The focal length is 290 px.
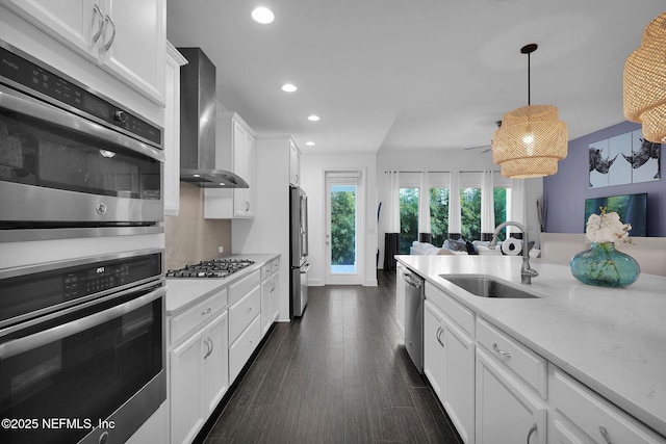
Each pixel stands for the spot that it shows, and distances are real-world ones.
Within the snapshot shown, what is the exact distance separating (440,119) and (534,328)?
14.1 feet

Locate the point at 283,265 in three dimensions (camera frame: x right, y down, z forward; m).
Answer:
(-0.63, 0.56, 3.68)

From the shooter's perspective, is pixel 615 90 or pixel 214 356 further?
pixel 615 90

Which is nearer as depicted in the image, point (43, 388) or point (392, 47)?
point (43, 388)

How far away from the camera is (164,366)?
1.19m

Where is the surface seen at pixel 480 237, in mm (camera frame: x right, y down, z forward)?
(3673, 389, 7160)

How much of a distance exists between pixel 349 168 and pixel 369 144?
2.47 ft

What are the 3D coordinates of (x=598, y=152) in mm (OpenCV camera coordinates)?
(5084, -1333, 5488)

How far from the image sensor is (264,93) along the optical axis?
304 cm

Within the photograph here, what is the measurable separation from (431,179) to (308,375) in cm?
592

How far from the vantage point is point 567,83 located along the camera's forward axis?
325 centimetres

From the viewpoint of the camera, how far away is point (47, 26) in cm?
71

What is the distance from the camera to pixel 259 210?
3.67 m

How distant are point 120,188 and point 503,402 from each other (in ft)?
5.27

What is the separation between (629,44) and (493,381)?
10.3 feet

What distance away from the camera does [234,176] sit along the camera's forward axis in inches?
91.8

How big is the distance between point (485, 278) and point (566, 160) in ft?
20.2

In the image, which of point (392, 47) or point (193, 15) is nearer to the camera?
point (193, 15)

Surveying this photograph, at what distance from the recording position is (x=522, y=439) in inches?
39.2

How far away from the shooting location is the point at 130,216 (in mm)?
985

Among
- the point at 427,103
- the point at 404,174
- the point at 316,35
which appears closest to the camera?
the point at 316,35

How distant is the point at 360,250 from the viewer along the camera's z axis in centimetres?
569

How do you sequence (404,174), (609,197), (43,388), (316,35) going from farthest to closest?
(404,174) → (609,197) → (316,35) → (43,388)
